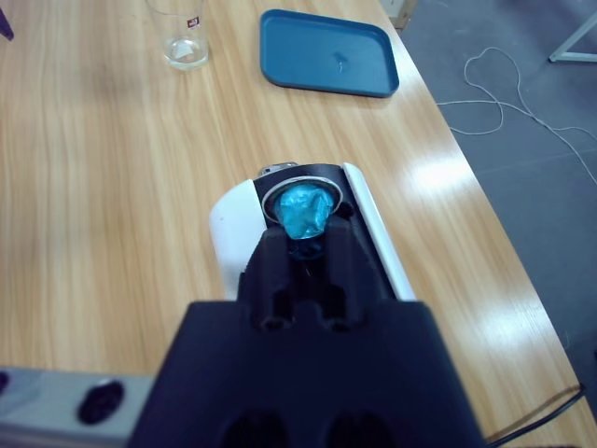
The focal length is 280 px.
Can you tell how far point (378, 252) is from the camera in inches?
around 5.3 inches

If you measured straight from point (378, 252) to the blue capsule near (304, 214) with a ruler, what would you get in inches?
around 1.7 inches

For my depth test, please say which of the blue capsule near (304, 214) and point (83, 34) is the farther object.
point (83, 34)

